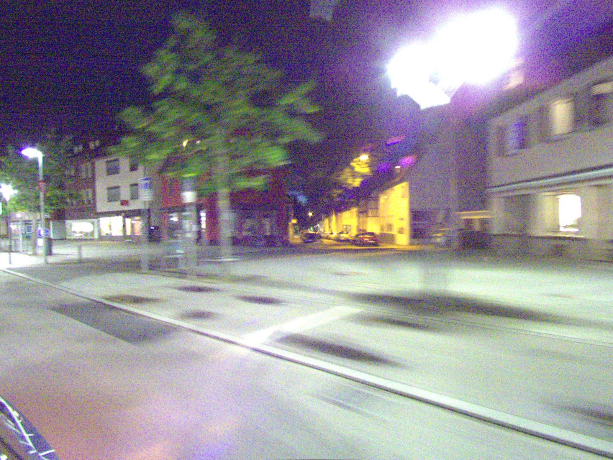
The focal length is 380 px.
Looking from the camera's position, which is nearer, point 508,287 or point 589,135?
point 508,287

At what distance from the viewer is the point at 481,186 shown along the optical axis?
35.1m

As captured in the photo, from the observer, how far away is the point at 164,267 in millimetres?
13764

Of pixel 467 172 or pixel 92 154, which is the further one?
pixel 92 154

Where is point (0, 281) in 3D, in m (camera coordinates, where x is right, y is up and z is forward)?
(-8.96, -1.45, 11.50)

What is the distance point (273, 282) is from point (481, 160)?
3180cm

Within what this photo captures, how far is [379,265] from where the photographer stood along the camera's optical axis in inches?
479

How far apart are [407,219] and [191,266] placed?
25200mm

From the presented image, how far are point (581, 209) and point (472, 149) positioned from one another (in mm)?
20640

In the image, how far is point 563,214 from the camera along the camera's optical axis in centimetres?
1578

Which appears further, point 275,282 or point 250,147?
point 250,147

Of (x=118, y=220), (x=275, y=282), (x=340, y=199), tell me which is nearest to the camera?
(x=275, y=282)

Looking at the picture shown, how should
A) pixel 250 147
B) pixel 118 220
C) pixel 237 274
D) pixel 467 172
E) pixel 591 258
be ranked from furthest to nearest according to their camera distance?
pixel 118 220, pixel 467 172, pixel 591 258, pixel 250 147, pixel 237 274

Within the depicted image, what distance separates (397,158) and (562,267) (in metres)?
30.8

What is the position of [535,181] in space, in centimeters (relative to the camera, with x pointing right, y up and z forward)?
(958, 197, 1570)

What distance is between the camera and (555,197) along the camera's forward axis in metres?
15.6

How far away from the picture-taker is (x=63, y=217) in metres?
47.5

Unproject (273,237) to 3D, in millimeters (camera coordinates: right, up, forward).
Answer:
(-2850, -653, 33383)

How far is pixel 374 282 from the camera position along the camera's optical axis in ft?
29.2

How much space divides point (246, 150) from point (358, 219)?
53212 millimetres

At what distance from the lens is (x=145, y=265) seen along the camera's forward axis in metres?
14.6

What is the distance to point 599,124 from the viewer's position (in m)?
12.6

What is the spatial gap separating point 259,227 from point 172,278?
21.6 m
